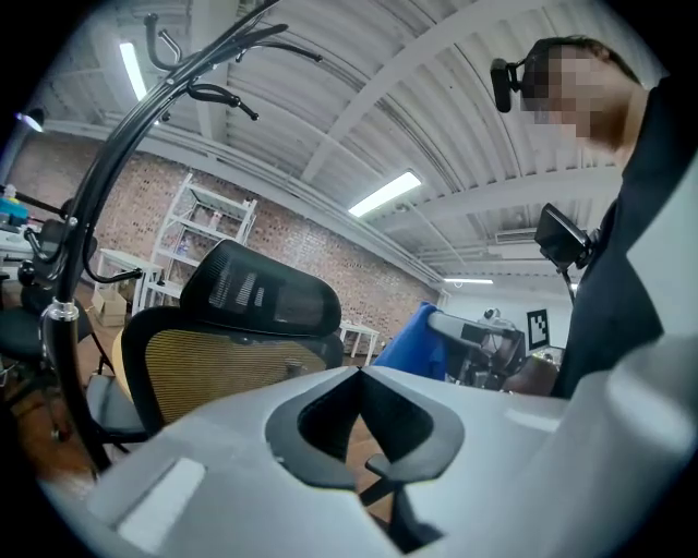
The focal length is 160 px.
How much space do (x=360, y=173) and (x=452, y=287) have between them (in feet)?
13.541

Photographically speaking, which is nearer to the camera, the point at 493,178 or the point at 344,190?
the point at 493,178

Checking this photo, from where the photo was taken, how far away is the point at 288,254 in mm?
2693

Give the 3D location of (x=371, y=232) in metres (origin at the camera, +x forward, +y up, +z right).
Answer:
(3.101, 0.986, 0.326)

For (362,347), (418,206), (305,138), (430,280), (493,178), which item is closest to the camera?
(493,178)

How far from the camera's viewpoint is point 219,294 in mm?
227

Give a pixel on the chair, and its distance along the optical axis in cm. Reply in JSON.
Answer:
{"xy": [223, 349], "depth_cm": 24.5}

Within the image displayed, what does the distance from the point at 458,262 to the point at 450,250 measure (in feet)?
1.457

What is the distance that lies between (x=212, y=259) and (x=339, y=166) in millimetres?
2550

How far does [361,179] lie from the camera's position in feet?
7.447

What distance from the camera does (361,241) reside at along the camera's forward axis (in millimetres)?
3378

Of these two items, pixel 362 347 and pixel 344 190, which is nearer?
pixel 344 190

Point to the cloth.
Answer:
(420,344)

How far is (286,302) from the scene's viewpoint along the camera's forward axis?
35.1 cm

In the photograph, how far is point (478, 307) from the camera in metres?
3.882

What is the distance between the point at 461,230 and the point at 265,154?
11.797ft

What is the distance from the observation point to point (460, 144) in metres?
1.235

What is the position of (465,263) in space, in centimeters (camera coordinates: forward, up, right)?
(306.7, 42.6, 231.3)

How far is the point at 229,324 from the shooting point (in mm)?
252
